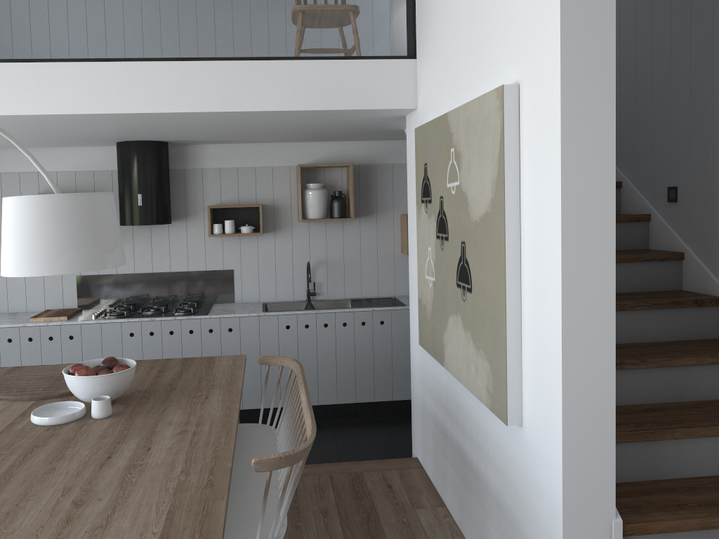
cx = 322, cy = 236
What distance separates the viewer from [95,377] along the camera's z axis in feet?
8.66

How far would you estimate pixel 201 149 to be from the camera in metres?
5.40

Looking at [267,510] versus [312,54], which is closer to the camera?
[267,510]

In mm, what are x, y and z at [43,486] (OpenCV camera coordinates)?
(-885, 795, 1967)

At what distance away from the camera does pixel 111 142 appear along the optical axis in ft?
16.4

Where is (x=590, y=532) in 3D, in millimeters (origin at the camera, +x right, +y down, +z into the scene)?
(849, 938, 1964)

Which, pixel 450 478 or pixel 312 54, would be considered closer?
pixel 450 478

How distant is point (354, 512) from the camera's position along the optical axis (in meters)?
3.24

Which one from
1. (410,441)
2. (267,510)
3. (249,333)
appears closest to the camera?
(267,510)

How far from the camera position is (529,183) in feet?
6.94

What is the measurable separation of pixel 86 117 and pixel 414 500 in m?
2.83

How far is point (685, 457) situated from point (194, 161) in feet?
13.8

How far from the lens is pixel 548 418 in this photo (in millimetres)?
2033

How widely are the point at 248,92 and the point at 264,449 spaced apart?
6.31 feet

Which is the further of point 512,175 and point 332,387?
point 332,387

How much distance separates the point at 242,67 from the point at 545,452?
253cm

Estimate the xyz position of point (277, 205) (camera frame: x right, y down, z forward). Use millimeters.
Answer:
(-407, -273, 5470)

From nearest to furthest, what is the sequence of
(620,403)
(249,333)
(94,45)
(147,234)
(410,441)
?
1. (620,403)
2. (94,45)
3. (410,441)
4. (249,333)
5. (147,234)

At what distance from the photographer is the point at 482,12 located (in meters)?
2.52

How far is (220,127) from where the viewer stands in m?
4.24

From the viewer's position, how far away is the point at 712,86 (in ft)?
9.57

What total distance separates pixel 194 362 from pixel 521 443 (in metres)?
1.88

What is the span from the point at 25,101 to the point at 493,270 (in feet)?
8.78
